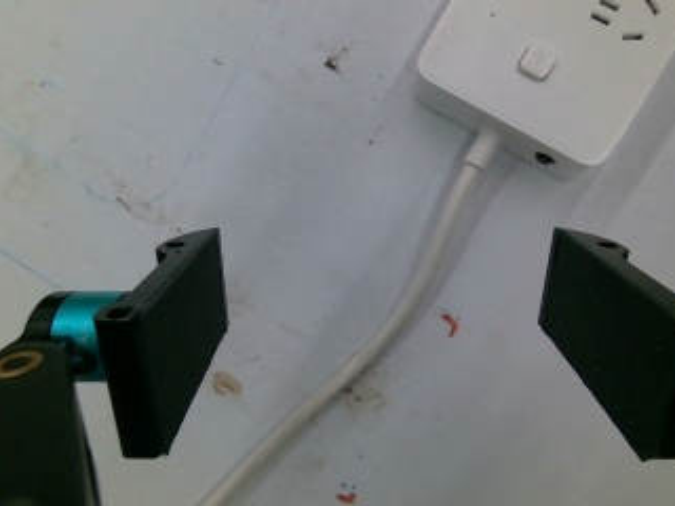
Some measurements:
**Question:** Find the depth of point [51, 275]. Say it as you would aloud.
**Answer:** twenty-four centimetres

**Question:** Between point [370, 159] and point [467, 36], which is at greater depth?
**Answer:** point [370, 159]

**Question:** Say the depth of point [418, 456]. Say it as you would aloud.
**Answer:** twenty-one centimetres

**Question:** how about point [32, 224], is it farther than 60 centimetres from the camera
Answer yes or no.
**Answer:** no

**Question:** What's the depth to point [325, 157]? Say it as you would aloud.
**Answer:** twenty-two centimetres

